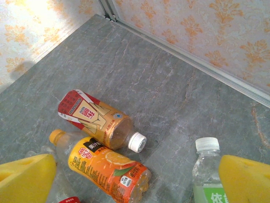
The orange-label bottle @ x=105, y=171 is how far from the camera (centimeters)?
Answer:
approximately 23.9 centimeters
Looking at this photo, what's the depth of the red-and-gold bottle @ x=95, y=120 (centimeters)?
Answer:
approximately 28.1 centimeters
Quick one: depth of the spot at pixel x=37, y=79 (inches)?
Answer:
approximately 19.3 inches
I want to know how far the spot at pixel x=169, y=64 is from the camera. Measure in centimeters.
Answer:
approximately 37.3 centimeters
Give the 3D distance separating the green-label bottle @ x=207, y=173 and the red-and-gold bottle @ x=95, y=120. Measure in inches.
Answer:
approximately 7.3 inches
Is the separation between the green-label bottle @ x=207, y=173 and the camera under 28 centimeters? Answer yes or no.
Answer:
yes
